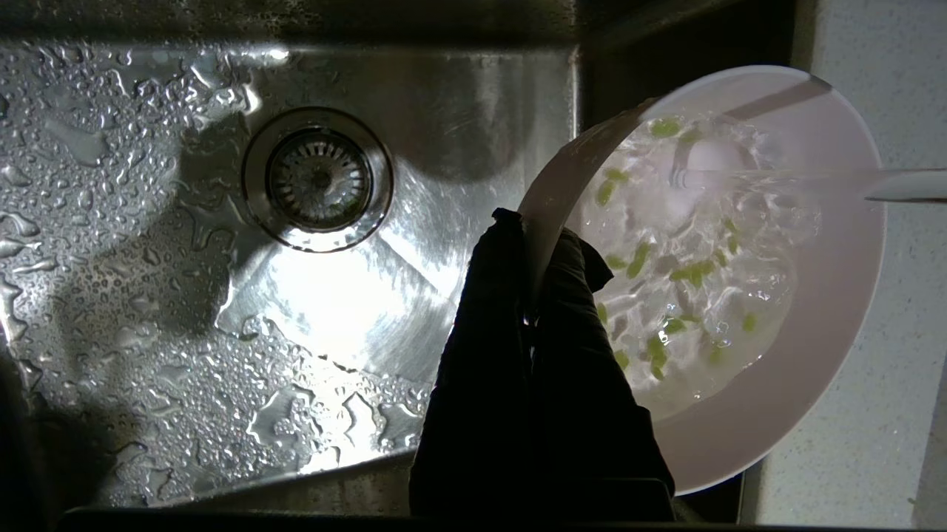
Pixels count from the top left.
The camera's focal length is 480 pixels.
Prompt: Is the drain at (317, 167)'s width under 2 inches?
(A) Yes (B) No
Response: (B) No

